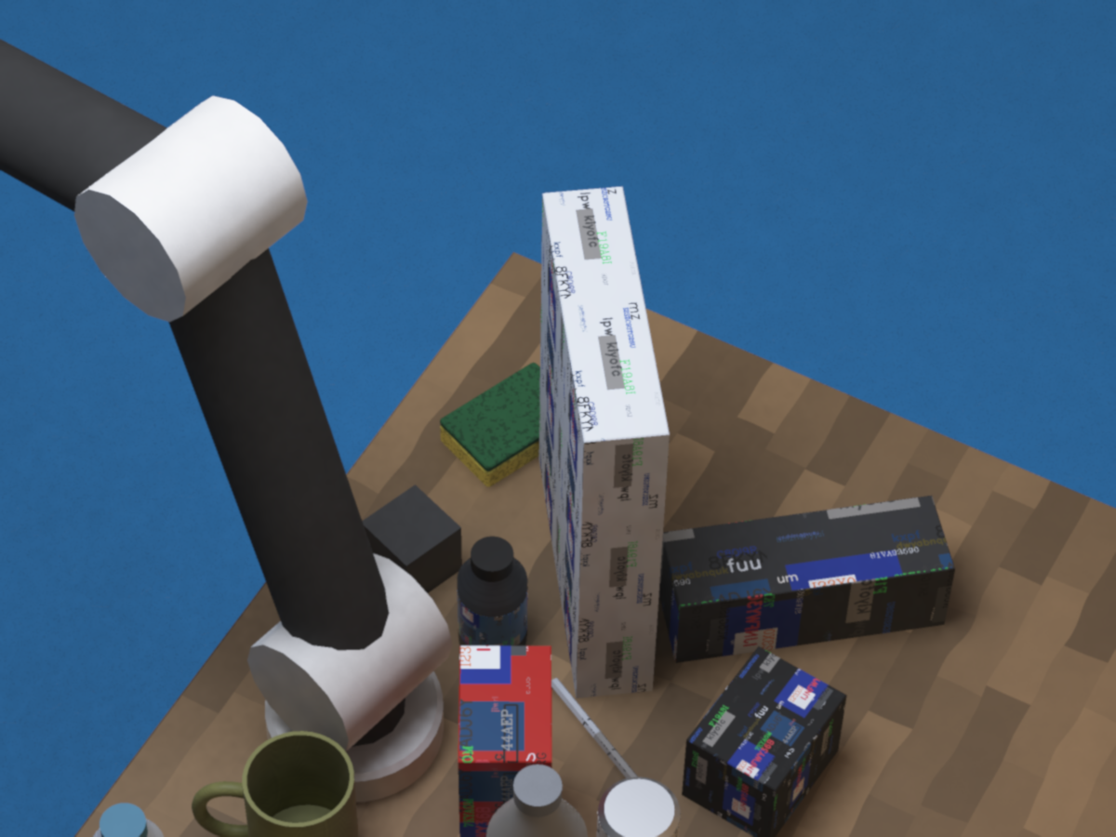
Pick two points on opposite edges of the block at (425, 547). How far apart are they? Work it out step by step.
Real size ≈ 7.3 cm
Edge pixels: (382, 507), (453, 574)
Size in pixels = √((453 - 382)² + (574 - 507)²) = 98 px
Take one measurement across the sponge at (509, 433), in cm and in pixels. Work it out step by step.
Real size ≈ 6.4 cm
Edge pixels: (484, 393), (527, 462)
Size in pixels = √((527 - 484)² + (462 - 393)²) = 81 px
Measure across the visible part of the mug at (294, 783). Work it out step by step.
Real size ≈ 9.6 cm
Edge pixels: (210, 783), (354, 783)
Size in pixels = 354 - 210 = 144 px
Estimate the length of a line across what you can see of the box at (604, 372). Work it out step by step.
Real size ≈ 36.4 cm
Edge pixels: (604, 188), (604, 695)
Size in pixels = 695 - 188 = 507 px
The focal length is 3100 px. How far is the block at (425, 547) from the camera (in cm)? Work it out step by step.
Depth = focal length × real size / size in pixels = 3100 × 7.3 / 98 = 230.9 cm
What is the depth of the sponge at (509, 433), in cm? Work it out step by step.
Depth = focal length × real size / size in pixels = 3100 × 6.4 / 81 = 244.9 cm
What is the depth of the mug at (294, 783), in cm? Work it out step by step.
Depth = focal length × real size / size in pixels = 3100 × 9.6 / 144 = 206.7 cm
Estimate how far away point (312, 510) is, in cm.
197.3
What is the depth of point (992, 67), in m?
3.619
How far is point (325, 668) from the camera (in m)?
2.041
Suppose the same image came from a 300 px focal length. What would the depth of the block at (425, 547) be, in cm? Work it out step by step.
Depth = focal length × real size / size in pixels = 300 × 7.3 / 98 = 22.3 cm
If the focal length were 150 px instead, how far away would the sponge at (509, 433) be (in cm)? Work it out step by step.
Depth = focal length × real size / size in pixels = 150 × 6.4 / 81 = 11.9 cm
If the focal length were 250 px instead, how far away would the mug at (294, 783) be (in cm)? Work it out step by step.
Depth = focal length × real size / size in pixels = 250 × 9.6 / 144 = 16.7 cm
